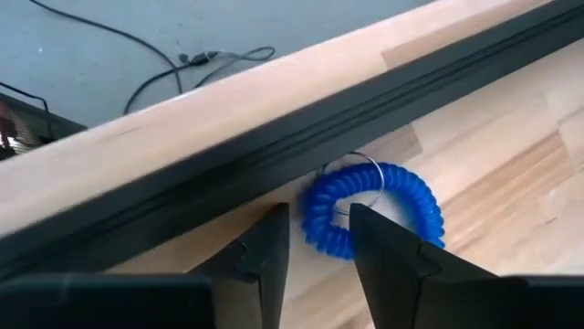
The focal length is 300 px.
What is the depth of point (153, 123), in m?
0.098
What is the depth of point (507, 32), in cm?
11.9
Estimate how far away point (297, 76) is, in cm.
11.0
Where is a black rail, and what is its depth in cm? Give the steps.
Position in the image: (274, 155)
Edges: (281, 116), (305, 173)
Size in the image = √((305 − 281)² + (173 − 116)²) = 62 px
Actual size ≈ 2.0 cm
Depth = focal length × actual size ÷ size in the image = 300 × 2.0 ÷ 62 = 9.7 cm
